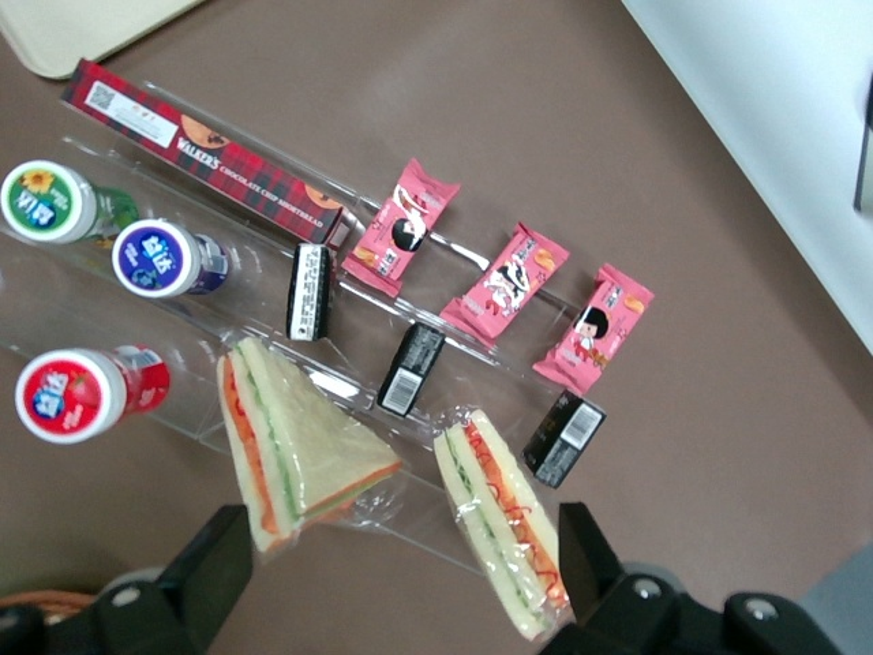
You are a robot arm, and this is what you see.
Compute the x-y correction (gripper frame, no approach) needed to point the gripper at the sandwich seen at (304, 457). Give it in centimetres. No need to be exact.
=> left 7, down 4
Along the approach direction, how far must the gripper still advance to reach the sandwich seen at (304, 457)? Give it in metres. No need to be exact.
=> 0.15
